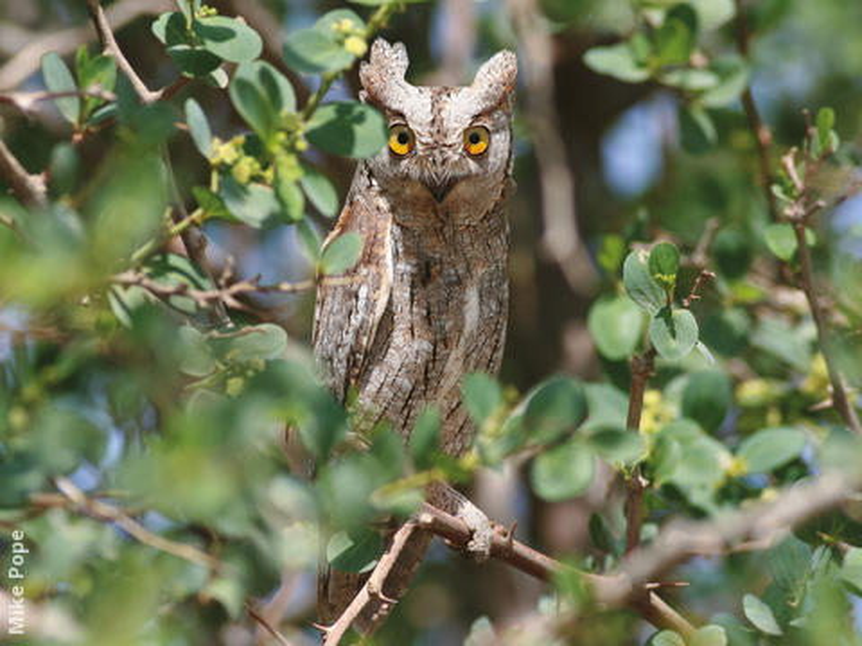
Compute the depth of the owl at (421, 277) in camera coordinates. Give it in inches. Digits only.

21

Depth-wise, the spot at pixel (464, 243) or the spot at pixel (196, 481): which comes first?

spot at pixel (196, 481)

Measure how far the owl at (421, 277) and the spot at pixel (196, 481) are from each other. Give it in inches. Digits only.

9

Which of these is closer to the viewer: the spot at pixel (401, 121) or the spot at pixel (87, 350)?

spot at pixel (87, 350)

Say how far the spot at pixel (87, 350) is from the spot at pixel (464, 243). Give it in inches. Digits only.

8

